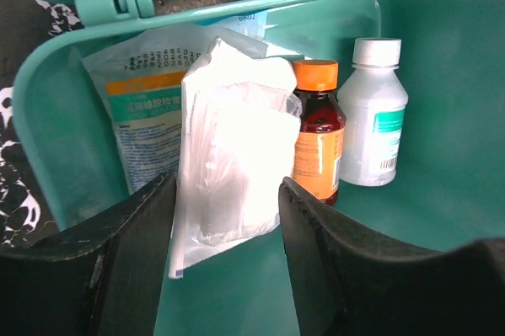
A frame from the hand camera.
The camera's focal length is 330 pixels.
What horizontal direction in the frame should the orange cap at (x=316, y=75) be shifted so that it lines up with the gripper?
left
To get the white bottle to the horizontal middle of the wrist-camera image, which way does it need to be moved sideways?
left
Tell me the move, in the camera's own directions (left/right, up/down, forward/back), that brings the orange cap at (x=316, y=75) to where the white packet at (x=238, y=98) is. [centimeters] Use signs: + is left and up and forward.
4.9, -2.1, -5.8
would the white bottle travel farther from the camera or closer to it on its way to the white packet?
closer
